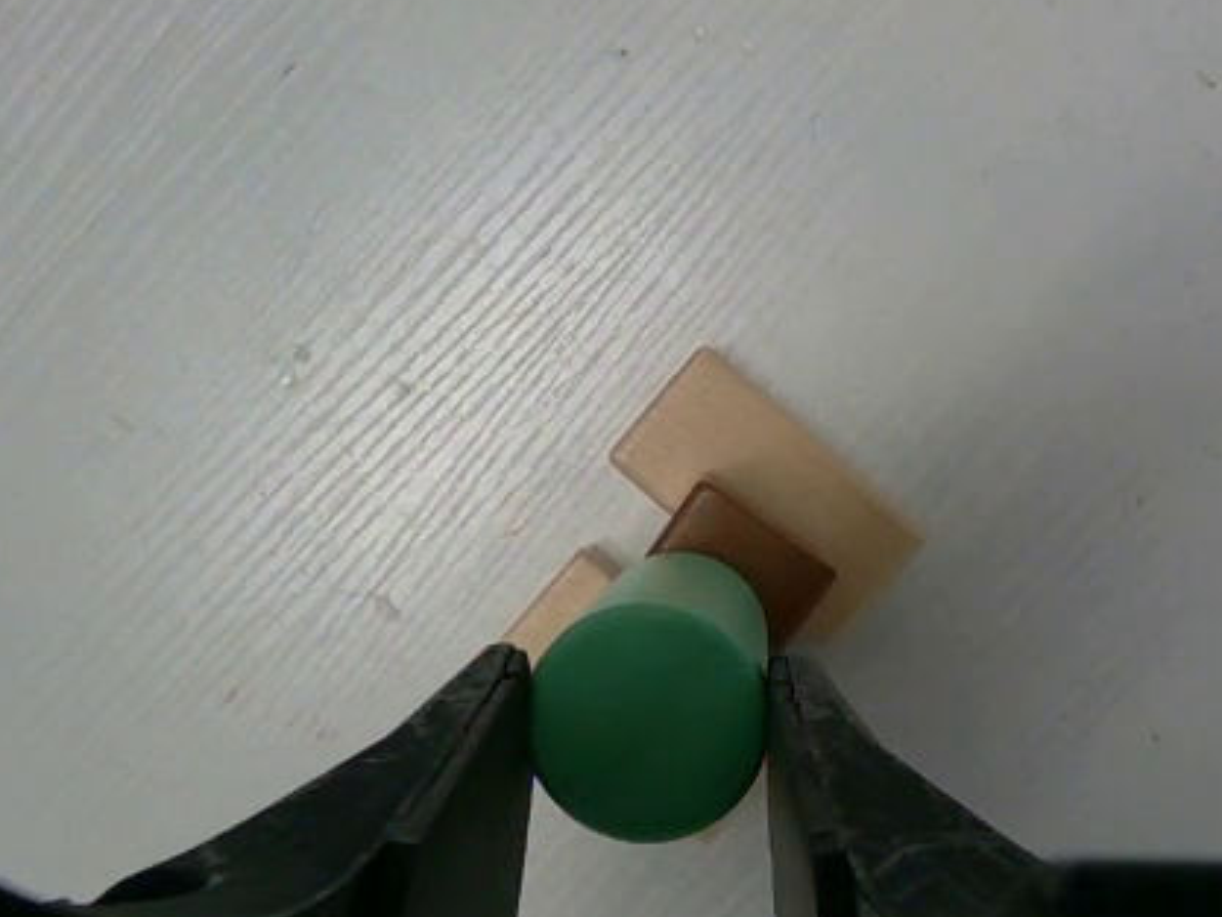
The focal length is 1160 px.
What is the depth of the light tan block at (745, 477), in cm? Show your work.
Real size ≈ 5.8 cm
Opposite edges: (654, 399), (876, 590)
Size in the image = √((876 - 654)² + (590 - 399)²) = 293 px
Distance from the camera = focal length × real size / size in the image = 1160 × 5.8 / 293 = 23.0 cm
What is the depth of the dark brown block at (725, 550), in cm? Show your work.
Real size ≈ 2.9 cm
Opposite edges: (676, 514), (810, 614)
Size in the image = √((810 - 676)² + (614 - 514)²) = 167 px
Distance from the camera = focal length × real size / size in the image = 1160 × 2.9 / 167 = 20.1 cm
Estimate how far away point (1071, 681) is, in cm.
24.5
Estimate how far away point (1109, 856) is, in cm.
25.7
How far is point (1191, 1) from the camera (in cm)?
23.0
